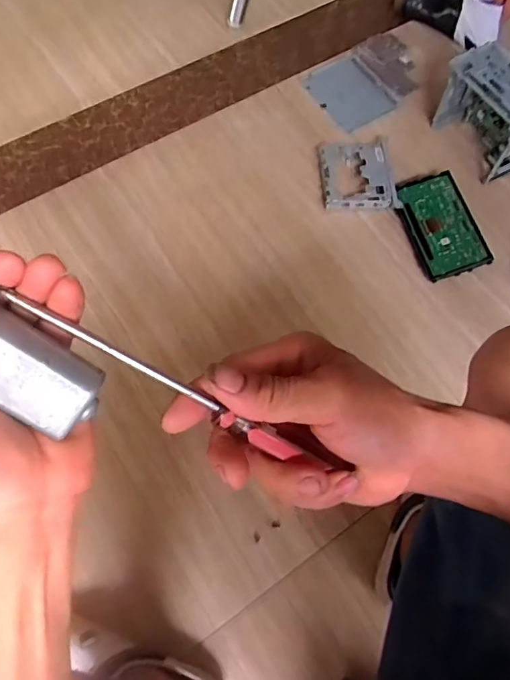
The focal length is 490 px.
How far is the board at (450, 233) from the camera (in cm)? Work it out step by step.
Edges: (421, 177), (461, 273)
Physical size ~ 19.6 cm
Size in the image = sqrt((461 - 421)**2 + (273 - 177)**2) = 104 px
Depth = focal length * physical size / size in the image = 490 * 19.6 / 104 = 92.3 cm
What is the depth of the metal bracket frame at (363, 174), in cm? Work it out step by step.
Edges: (319, 174), (392, 174)
Physical size ~ 14.2 cm
Size in the image = 392 - 319 = 73 px
Depth = focal length * physical size / size in the image = 490 * 14.2 / 73 = 95.3 cm
